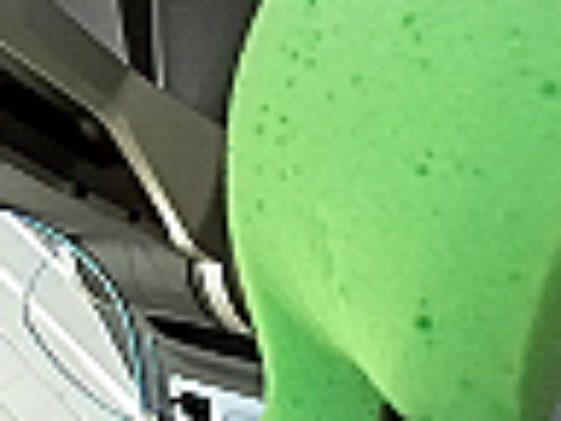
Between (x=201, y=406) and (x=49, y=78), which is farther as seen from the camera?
(x=201, y=406)

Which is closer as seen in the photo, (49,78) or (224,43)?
(49,78)

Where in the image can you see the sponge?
(482,178)

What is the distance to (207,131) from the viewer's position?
0.996ft

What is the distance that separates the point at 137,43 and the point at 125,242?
0.208 meters

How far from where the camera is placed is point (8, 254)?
51.38 inches

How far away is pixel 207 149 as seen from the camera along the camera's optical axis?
0.992ft

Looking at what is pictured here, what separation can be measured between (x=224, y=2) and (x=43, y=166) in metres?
0.209

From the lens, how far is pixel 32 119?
26.8 cm

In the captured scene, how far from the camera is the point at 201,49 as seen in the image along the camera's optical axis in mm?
426

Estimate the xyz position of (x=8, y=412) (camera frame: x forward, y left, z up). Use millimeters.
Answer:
(1143, 555, -416)

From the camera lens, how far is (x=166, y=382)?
515mm

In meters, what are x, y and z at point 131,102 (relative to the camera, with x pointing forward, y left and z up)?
(0.276, 0.077, 0.057)

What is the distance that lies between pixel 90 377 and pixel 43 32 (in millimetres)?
1118

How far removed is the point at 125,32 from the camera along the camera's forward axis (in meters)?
0.455

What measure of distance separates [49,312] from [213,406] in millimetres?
952

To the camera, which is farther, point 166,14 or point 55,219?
point 166,14

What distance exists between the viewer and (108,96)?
10.53 inches
